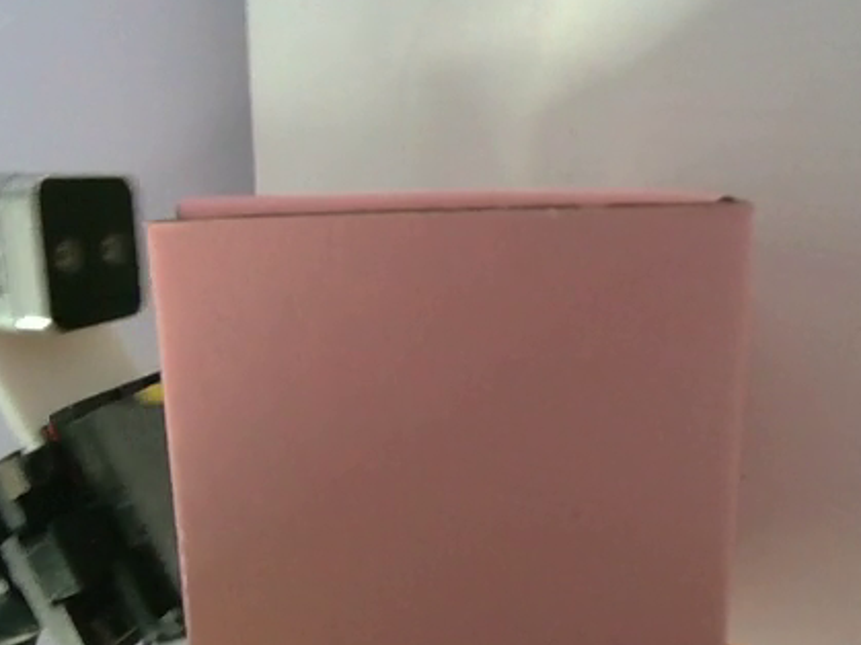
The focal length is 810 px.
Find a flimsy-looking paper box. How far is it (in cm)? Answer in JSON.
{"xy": [455, 489], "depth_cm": 6.0}
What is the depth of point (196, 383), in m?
0.059
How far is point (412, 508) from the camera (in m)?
0.061
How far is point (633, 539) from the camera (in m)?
0.061
